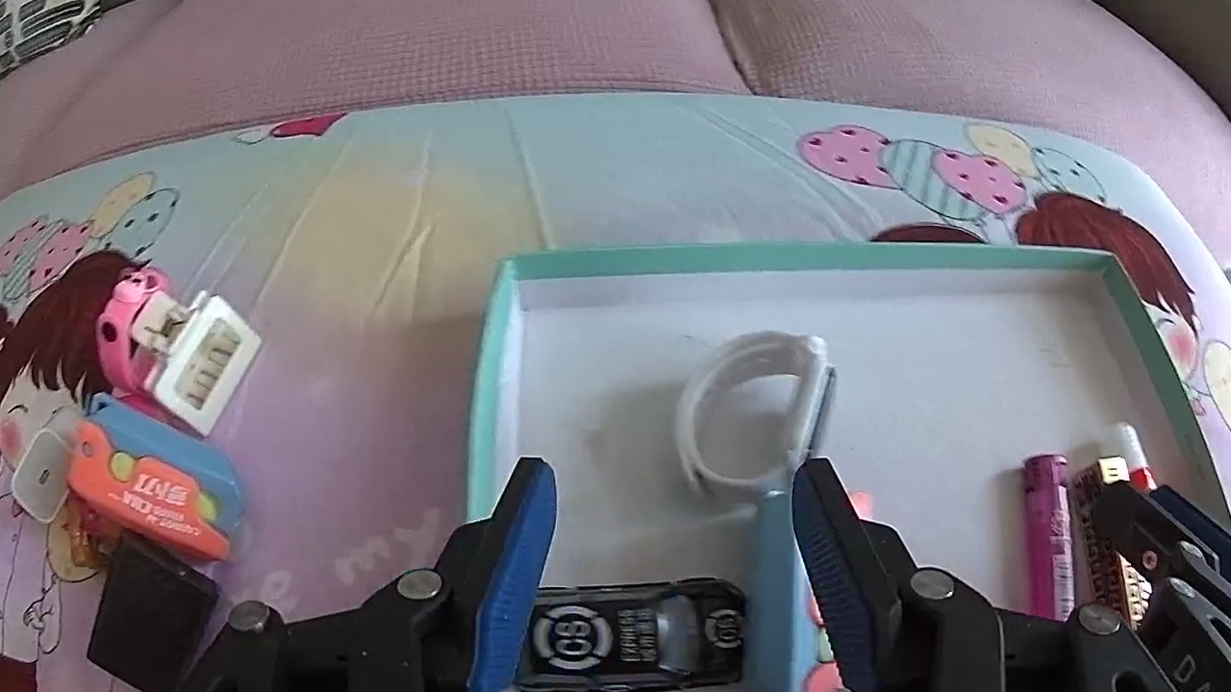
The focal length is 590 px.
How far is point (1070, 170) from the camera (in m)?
0.329
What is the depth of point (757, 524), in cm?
16.8
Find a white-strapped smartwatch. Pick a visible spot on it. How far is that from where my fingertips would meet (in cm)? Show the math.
Where the fingertips would meet: at (668, 478), depth ≈ 13.1 cm
White-strapped smartwatch: at (770, 353), depth ≈ 19.8 cm
Ahead = object depth - fingertip depth = 19.8 - 13.1 = 6.7 cm
Right of the fingertips ≈ 3.4 cm
Down from the fingertips ≈ -2.5 cm
Distance = √(ahead² + right² + down²) = √(6.7² + 3.4² + (-2.5)²) = 7.9 cm
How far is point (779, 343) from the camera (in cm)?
19.6
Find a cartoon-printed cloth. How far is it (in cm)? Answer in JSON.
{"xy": [360, 236], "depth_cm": 25.0}
